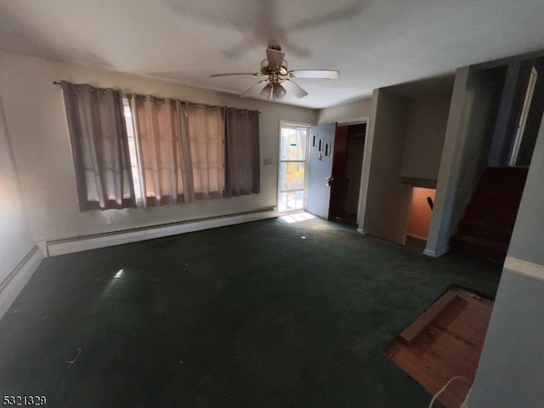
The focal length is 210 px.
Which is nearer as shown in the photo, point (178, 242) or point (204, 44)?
point (204, 44)

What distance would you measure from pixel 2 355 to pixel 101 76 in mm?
3066

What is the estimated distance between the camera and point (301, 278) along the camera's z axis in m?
2.42

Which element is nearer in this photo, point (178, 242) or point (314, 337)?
point (314, 337)

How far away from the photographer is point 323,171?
455 cm

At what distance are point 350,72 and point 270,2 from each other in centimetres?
161

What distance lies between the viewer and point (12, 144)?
2445 millimetres

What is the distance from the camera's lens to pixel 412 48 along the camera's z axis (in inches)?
81.4

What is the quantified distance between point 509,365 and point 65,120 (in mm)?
4481

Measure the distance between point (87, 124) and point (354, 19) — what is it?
10.5ft

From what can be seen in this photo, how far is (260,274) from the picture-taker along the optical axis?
8.16ft

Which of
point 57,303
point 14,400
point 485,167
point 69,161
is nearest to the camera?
point 14,400

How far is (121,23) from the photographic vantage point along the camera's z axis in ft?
5.80

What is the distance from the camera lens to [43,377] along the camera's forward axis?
1.29 m

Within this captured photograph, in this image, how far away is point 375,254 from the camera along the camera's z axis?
304cm

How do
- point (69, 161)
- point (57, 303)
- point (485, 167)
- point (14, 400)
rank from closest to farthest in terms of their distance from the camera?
1. point (14, 400)
2. point (57, 303)
3. point (69, 161)
4. point (485, 167)

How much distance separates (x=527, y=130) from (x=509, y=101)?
0.83 m

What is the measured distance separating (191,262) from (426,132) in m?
4.47

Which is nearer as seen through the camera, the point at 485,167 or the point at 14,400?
the point at 14,400

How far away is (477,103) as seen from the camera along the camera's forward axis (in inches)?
109

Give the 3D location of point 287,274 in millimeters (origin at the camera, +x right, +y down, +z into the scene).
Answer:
(186, 837, 2480)

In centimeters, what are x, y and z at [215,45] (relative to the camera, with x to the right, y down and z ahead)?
(-56, -158, 209)

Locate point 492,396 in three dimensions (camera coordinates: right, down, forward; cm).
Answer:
(111, 97, 106)
